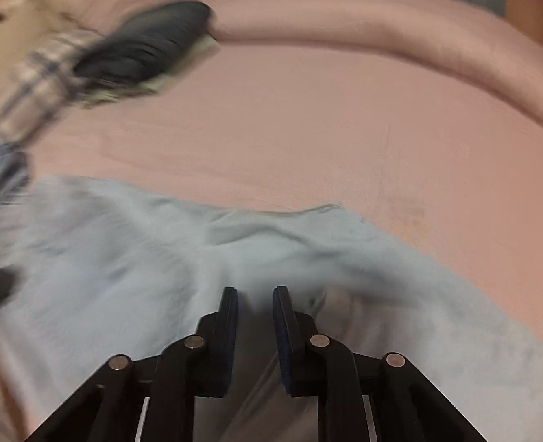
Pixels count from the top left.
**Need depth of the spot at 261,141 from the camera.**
0.185 m

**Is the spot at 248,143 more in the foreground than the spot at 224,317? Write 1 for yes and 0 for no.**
0

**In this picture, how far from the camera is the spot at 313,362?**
0.070 m

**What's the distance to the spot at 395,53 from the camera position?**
0.228 m

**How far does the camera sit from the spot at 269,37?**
0.279 m

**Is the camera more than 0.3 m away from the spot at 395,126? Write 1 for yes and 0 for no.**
0

